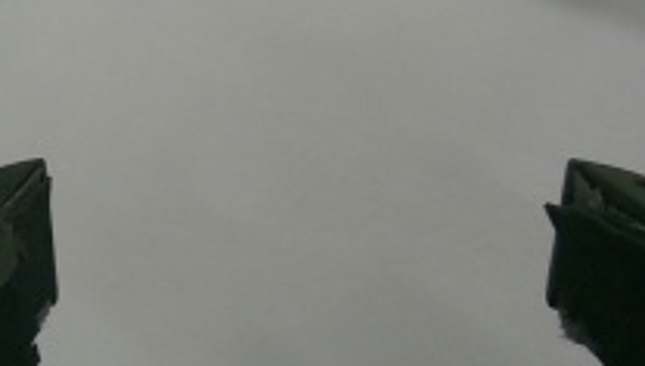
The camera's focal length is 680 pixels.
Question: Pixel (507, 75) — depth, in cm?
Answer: 21.6 cm

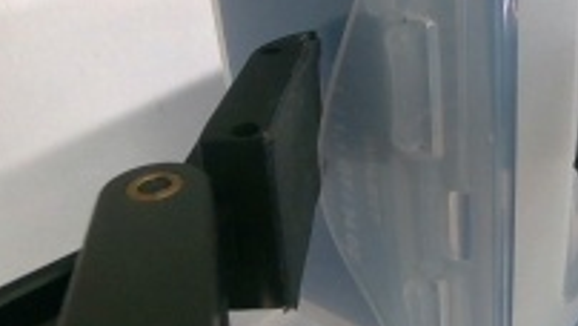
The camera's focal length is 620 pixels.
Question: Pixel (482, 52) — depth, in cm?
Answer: 8.8 cm

